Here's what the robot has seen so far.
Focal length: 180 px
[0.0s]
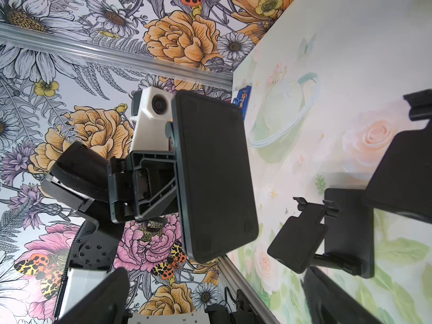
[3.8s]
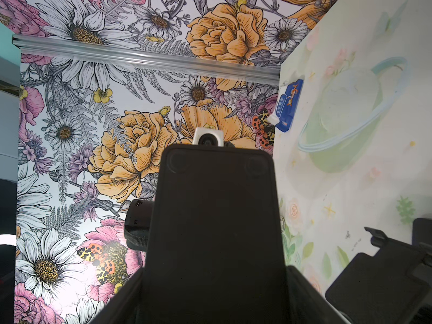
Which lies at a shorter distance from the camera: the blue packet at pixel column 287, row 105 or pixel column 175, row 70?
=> The nearer one is the blue packet at pixel column 287, row 105.
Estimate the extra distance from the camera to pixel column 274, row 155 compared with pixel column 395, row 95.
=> Estimated 38.6 centimeters.
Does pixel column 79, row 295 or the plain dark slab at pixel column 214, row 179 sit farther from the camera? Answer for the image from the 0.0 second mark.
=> My answer is pixel column 79, row 295.
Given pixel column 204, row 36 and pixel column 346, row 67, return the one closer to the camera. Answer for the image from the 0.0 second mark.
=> Pretty sure it's pixel column 346, row 67.
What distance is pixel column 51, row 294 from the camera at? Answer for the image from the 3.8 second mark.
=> It's about 67.3 centimeters away.
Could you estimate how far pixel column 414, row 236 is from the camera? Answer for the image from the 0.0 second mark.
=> Its depth is about 20.8 centimeters.
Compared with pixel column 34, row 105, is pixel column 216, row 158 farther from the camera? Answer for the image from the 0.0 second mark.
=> nope
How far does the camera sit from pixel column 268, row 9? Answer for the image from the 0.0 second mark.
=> It's about 47.8 centimeters away.
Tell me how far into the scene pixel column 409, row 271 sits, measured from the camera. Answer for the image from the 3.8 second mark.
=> Estimated at 16.6 centimeters.
